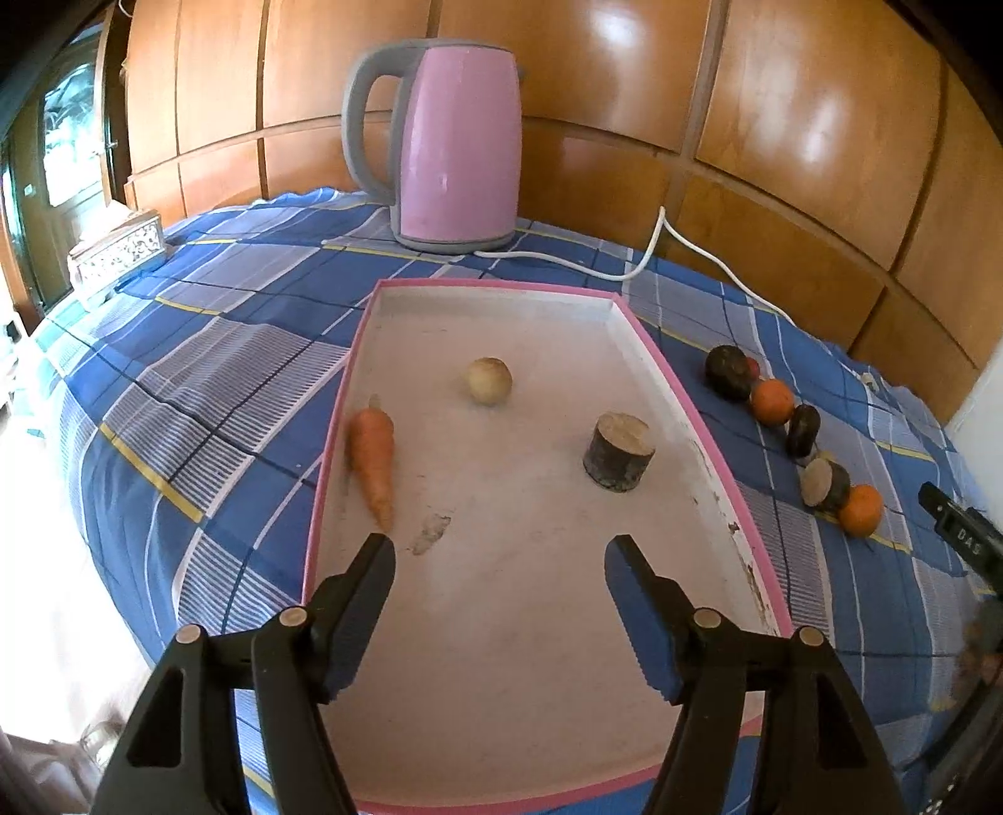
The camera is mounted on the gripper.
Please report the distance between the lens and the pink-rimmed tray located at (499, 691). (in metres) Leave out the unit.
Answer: 0.123
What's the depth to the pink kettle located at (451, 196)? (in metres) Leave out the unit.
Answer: 0.334
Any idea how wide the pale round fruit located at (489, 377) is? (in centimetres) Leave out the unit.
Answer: 2.5
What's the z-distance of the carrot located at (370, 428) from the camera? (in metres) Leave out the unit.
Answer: 0.175
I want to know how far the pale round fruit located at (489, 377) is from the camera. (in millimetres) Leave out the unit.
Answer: 212
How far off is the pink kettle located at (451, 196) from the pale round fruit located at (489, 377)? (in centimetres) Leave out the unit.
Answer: 24.7
